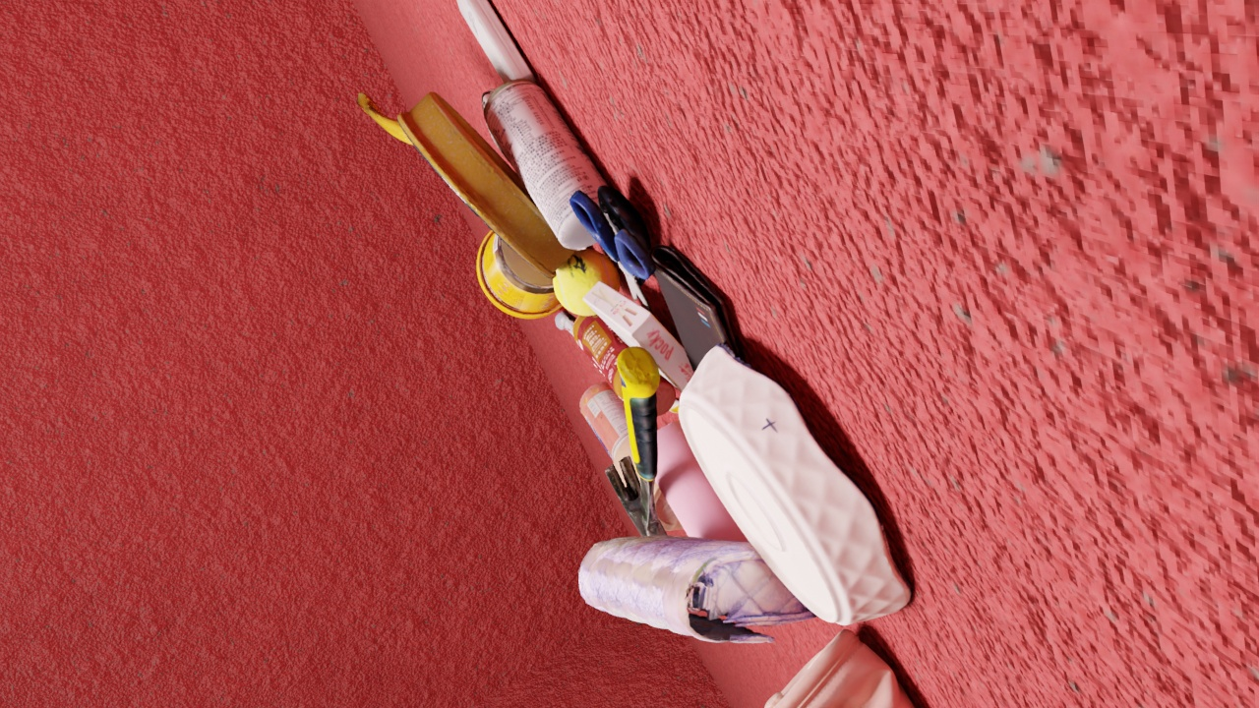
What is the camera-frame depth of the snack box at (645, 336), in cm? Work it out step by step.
Edges: (594, 285), (689, 380)
Actual size across the line of sight ≈ 11.7 cm
Size in the image = √((689 − 594)² + (380 − 285)²) = 134 px
Focal length ≈ 900 px
Distance = focal length × actual size / size in the image = 900 × 11.7 / 134 = 78.6 cm
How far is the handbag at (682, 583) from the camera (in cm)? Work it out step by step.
Edges: (580, 593), (811, 613)
Actual size across the line of sight ≈ 19.2 cm
Size in the image = √((811 − 580)² + (613 − 593)²) = 232 px
Distance = focal length × actual size / size in the image = 900 × 19.2 / 232 = 74.5 cm
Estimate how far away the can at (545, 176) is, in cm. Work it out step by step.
Edges: (496, 88), (596, 244)
Actual size across the line of sight ≈ 15.3 cm
Size in the image = √((596 − 496)² + (244 − 88)²) = 185 px
Distance = focal length × actual size / size in the image = 900 × 15.3 / 185 = 74.4 cm
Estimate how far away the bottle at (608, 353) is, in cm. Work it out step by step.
Edges: (573, 323), (670, 411)
Actual size across the line of sight ≈ 13.6 cm
Size in the image = √((670 − 573)² + (411 − 323)²) = 131 px
Distance = focal length × actual size / size in the image = 900 × 13.6 / 131 = 93.4 cm
